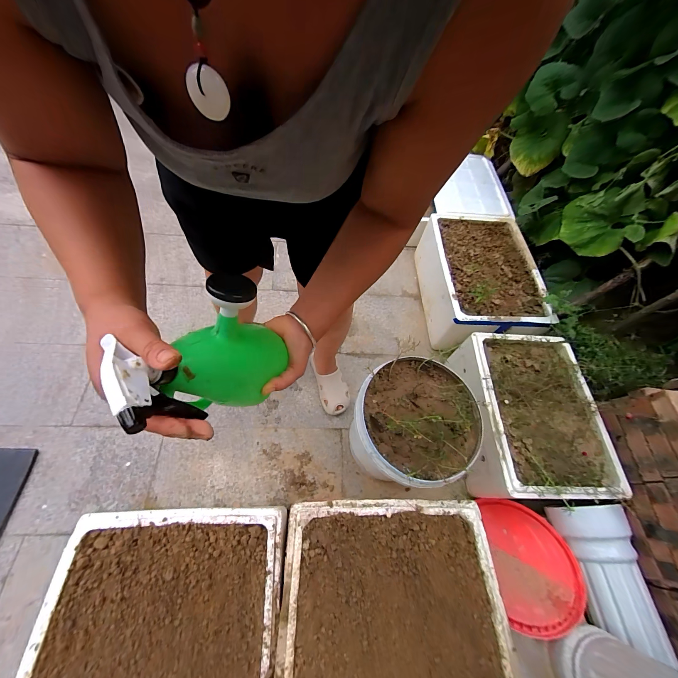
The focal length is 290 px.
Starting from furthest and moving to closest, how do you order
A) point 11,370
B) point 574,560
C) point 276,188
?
point 11,370
point 574,560
point 276,188

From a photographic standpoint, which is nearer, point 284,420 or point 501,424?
point 501,424

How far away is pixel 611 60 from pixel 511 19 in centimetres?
137.5

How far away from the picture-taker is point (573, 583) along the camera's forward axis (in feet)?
2.528

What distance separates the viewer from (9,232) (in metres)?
1.376

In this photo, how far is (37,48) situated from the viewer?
197mm

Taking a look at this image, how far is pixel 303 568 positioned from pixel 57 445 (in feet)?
2.991

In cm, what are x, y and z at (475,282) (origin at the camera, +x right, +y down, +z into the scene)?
(50.6, -20.9, 107.5)

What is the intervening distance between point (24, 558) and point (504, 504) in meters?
1.395

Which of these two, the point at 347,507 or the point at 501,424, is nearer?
the point at 347,507

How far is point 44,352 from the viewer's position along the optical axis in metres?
1.090

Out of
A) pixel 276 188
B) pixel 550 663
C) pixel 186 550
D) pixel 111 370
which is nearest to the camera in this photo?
pixel 111 370

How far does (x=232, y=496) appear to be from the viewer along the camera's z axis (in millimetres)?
908

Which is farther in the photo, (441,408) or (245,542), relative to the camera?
(441,408)

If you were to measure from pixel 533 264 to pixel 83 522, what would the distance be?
1.577 meters

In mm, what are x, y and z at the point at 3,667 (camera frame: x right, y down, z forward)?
(-809, 794, 699)

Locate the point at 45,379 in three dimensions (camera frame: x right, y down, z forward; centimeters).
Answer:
(-105.6, 14.4, 104.4)

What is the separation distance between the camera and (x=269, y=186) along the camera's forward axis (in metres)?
0.305

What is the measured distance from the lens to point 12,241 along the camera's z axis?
1338 millimetres

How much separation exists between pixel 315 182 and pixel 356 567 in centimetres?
72.8

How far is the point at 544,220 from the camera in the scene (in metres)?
1.256

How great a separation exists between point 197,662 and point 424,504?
21.03 inches

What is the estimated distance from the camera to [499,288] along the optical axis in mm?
1081
